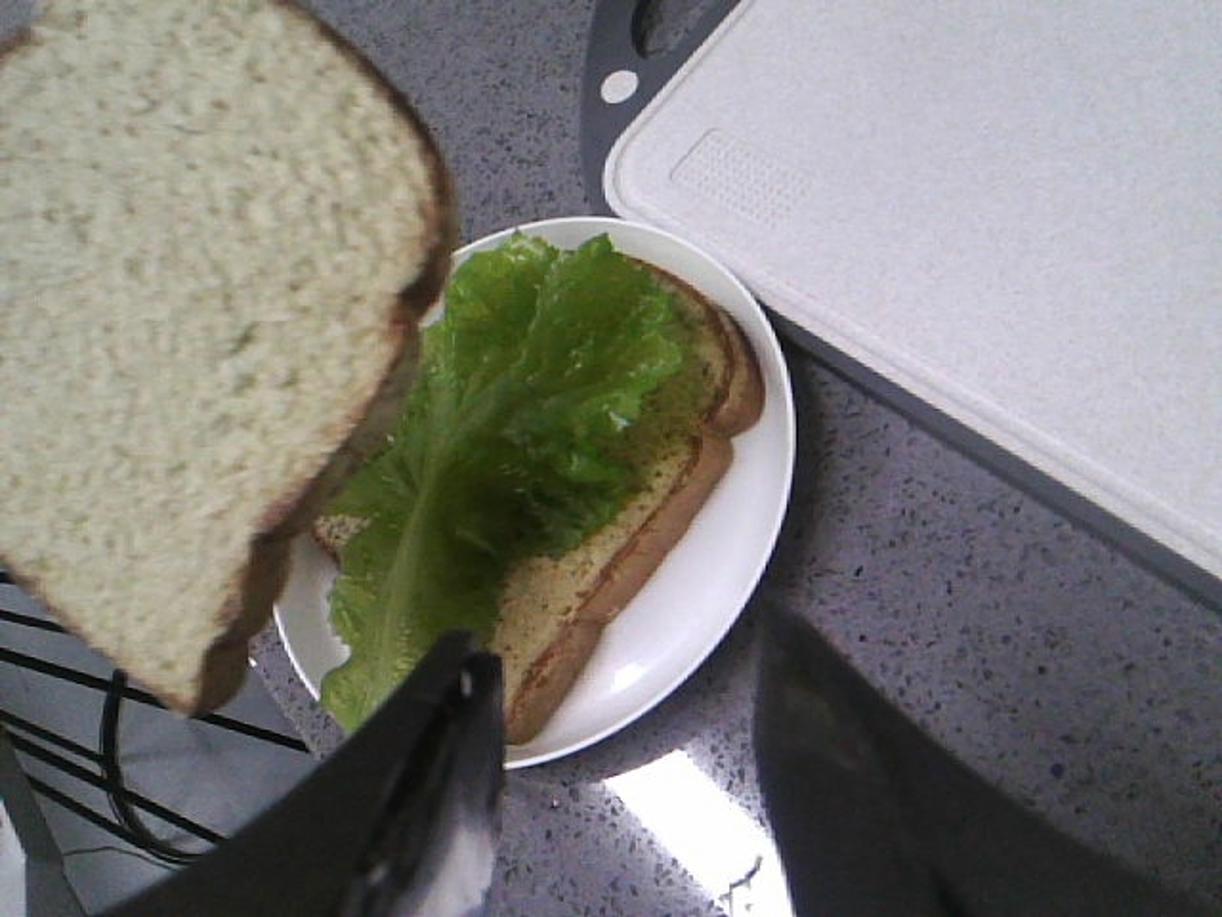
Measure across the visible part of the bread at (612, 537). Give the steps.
Real span ≈ 13.9 cm
Edge pixels: (515, 742), (721, 309)
Span in the image = sqrt((721 - 515)^2 + (742 - 309)^2) = 480 px
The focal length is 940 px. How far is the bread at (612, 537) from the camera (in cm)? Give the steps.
Distance = focal length * real span / span in the image = 940 * 13.9 / 480 = 27.2 cm
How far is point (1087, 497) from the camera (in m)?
0.240
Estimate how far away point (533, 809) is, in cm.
26.8
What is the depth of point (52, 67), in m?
0.129
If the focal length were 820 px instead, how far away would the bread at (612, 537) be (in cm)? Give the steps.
Distance = focal length * real span / span in the image = 820 * 13.9 / 480 = 23.7 cm
